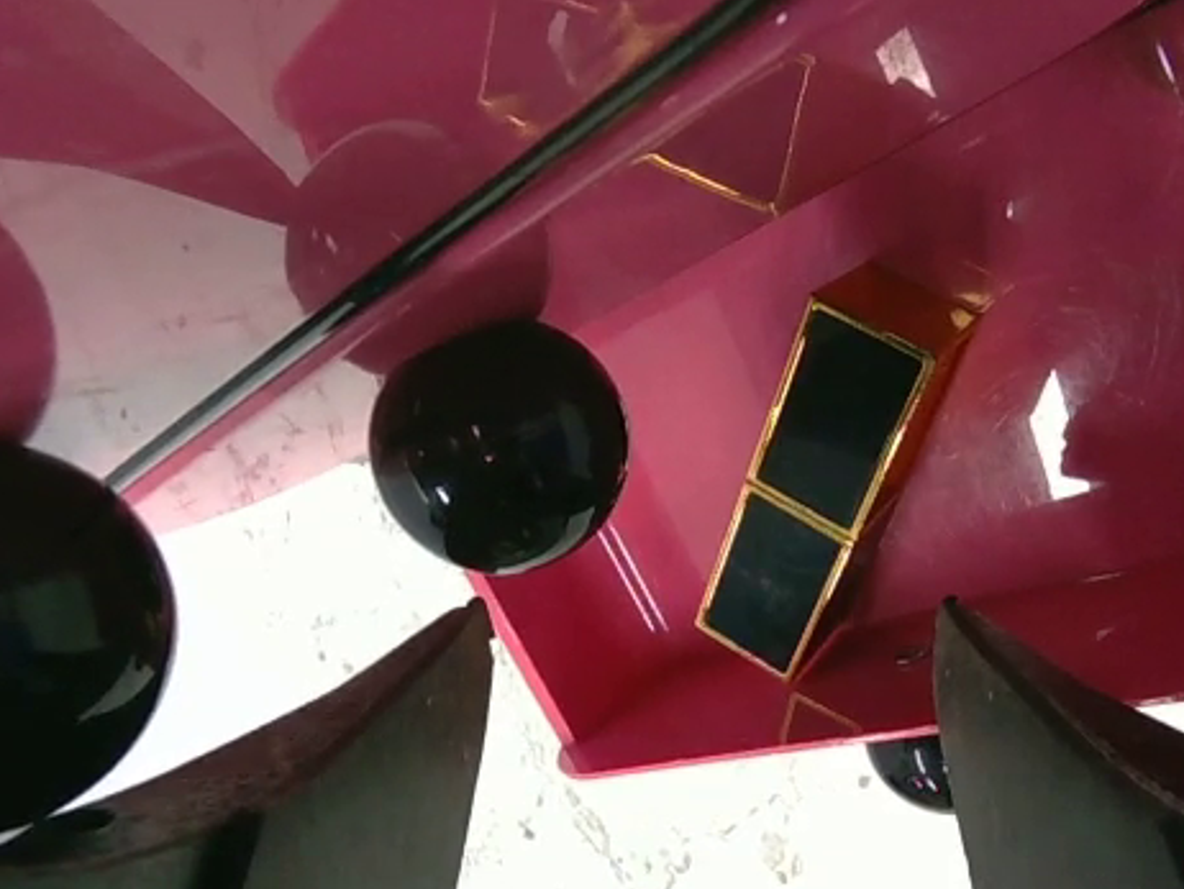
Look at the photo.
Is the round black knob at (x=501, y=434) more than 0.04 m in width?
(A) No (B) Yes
A
